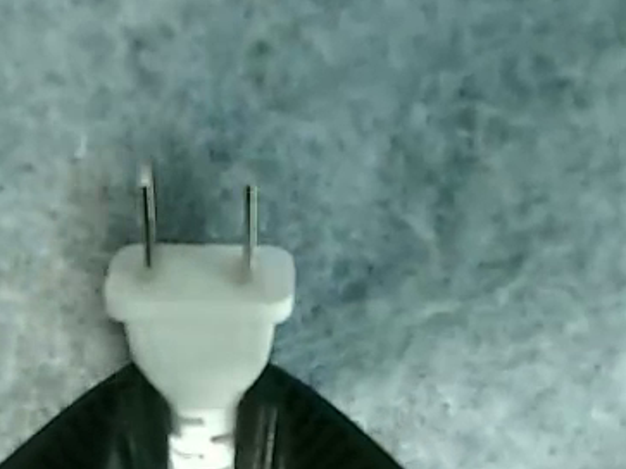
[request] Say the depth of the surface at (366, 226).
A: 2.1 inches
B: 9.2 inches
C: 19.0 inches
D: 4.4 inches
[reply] D
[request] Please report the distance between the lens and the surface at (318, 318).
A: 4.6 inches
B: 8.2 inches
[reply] A
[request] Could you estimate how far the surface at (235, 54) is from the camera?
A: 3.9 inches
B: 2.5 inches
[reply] A
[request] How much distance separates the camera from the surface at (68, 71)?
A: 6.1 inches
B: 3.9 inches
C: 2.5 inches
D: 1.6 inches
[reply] B
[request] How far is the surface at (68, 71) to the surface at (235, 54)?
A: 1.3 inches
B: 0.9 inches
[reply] B
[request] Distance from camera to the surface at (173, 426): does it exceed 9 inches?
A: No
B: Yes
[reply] A
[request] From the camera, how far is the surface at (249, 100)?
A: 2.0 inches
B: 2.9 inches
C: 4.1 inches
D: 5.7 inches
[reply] C
